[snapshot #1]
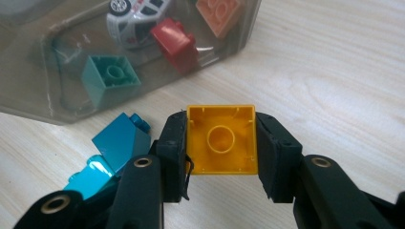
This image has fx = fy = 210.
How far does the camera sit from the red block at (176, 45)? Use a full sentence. From where the picture was taken, the red block at (176, 45) is about 15.0 cm away.
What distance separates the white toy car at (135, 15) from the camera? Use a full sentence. The depth of the white toy car at (135, 15) is 16.4 cm.
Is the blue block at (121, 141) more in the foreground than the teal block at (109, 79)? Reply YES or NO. YES
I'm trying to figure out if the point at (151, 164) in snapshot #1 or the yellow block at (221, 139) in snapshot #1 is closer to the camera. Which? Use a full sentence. Comparing the point at (151, 164) in snapshot #1 with the yellow block at (221, 139) in snapshot #1, the nearer to the camera is the point at (151, 164) in snapshot #1.
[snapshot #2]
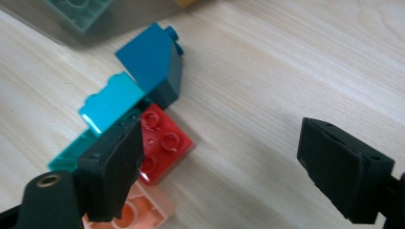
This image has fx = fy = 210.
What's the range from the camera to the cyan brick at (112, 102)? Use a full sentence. By my estimate, the cyan brick at (112, 102) is 10.5 cm from the camera.
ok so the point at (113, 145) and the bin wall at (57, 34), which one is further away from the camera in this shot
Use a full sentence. Of the point at (113, 145) and the bin wall at (57, 34), the one sitting further away is the bin wall at (57, 34).
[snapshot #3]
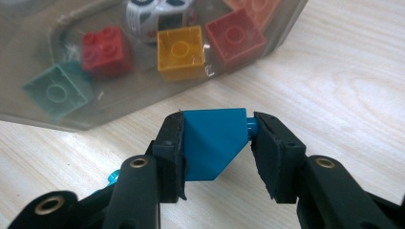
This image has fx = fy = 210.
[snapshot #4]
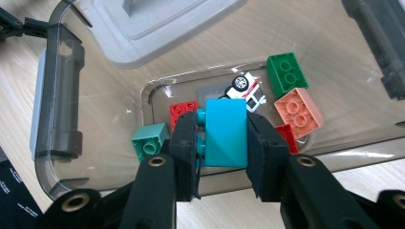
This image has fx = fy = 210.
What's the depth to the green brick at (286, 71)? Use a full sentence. The estimated depth of the green brick at (286, 71) from the camera is 23.6 cm.
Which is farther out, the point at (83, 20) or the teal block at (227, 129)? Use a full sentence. Comparing the point at (83, 20) with the teal block at (227, 129), the object at greater depth is the point at (83, 20).
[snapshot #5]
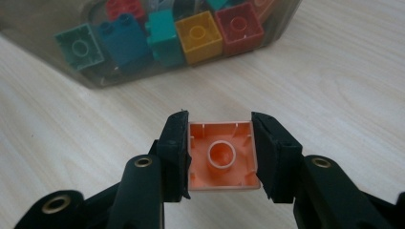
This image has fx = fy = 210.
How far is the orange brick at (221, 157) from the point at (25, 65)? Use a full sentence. The vector from the orange brick at (221, 157) to the point at (25, 65) has a length of 22.5 cm.
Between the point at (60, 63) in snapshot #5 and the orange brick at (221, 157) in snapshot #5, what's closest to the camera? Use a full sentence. The point at (60, 63) in snapshot #5 and the orange brick at (221, 157) in snapshot #5 differ in depth, and the closer of them is the orange brick at (221, 157) in snapshot #5.
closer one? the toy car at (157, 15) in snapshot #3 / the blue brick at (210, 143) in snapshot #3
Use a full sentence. Of the toy car at (157, 15) in snapshot #3 and the blue brick at (210, 143) in snapshot #3, the lower depth value goes to the blue brick.
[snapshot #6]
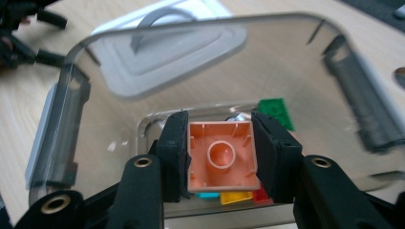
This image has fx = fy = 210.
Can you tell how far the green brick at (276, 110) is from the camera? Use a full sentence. The z-distance from the camera to the green brick at (276, 110) is 26.0 cm.
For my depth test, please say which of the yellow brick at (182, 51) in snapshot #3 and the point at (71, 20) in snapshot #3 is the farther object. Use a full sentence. Ranking the yellow brick at (182, 51) in snapshot #3 and the point at (71, 20) in snapshot #3 by depth, the farther comes out as the point at (71, 20) in snapshot #3.
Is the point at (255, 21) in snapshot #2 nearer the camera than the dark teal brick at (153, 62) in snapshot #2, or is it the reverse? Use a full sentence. Of the two, the point at (255, 21) in snapshot #2 and the dark teal brick at (153, 62) in snapshot #2, the one nearest the camera is the dark teal brick at (153, 62) in snapshot #2.
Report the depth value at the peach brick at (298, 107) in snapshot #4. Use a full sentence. The estimated depth of the peach brick at (298, 107) in snapshot #4 from the camera is 21.9 cm.
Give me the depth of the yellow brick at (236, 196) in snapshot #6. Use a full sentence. The picture puts the yellow brick at (236, 196) in snapshot #6 at a depth of 21.4 cm.
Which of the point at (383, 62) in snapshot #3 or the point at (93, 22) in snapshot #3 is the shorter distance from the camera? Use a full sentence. In the comparison between the point at (383, 62) in snapshot #3 and the point at (93, 22) in snapshot #3, the closer to the camera is the point at (383, 62) in snapshot #3.
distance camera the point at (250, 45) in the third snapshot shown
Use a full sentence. By my estimate, the point at (250, 45) in the third snapshot shown is 13.7 cm from the camera.
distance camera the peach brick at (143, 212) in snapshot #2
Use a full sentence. The estimated depth of the peach brick at (143, 212) in snapshot #2 from the camera is 10.6 cm.
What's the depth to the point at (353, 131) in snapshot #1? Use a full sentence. The point at (353, 131) in snapshot #1 lies at roughly 15.5 cm from the camera.
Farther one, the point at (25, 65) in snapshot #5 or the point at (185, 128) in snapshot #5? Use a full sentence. Seen from the camera, of the point at (25, 65) in snapshot #5 and the point at (185, 128) in snapshot #5 the further one is the point at (25, 65) in snapshot #5.
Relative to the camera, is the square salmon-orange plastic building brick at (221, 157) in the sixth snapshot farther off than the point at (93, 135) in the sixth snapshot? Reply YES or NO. NO
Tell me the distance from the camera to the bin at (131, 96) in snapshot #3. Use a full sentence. Seen from the camera, the bin at (131, 96) in snapshot #3 lies at a depth of 16.1 cm.
